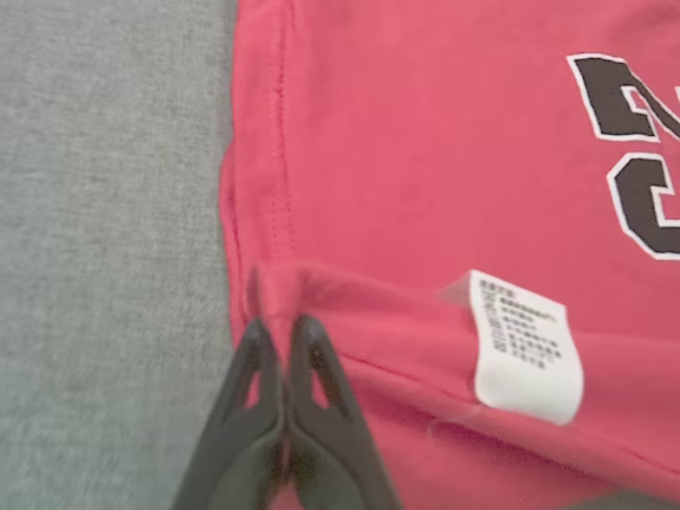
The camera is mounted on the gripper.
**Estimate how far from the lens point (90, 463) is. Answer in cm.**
12.8

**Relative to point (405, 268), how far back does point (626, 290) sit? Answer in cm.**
2.9

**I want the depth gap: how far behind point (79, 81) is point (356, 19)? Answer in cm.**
4.4

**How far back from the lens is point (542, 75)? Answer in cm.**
23.9

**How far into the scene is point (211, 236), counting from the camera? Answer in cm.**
16.2

